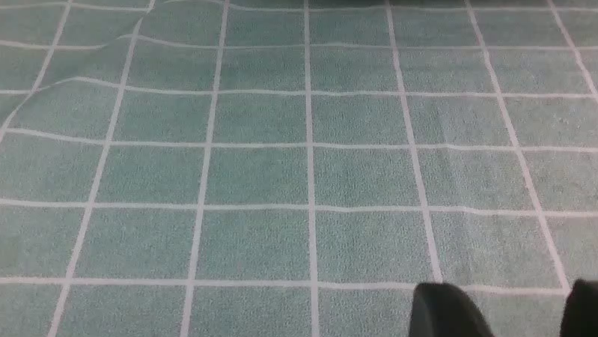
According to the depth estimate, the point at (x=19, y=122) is 322mm from the camera.
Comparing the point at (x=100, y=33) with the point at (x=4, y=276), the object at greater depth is the point at (x=100, y=33).
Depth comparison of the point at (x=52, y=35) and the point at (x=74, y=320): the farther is the point at (x=52, y=35).
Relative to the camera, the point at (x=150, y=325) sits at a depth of 248mm.
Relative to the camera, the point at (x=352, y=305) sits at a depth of 257mm.
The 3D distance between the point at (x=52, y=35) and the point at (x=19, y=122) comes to 79mm.
